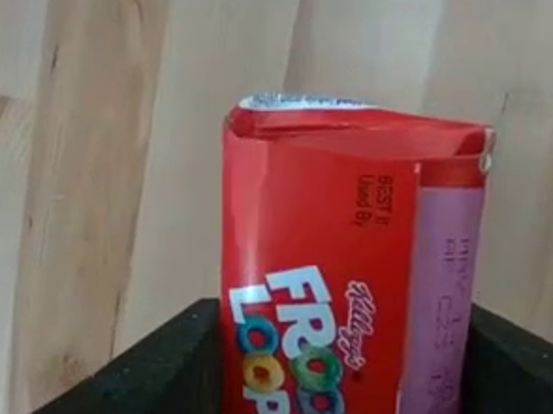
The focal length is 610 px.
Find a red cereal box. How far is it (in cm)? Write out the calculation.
Position in the image: (354, 177)
Edges: (222, 318), (464, 338)
Size in the image = sqrt((464 - 222)**2 + (338 - 318)**2) = 243 px
Physical size ~ 3.7 cm
Distance = focal length * physical size / size in the image = 610 * 3.7 / 243 = 9.3 cm
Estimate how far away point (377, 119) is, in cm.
9.0
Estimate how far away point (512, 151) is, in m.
0.20
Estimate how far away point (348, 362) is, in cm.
8.9
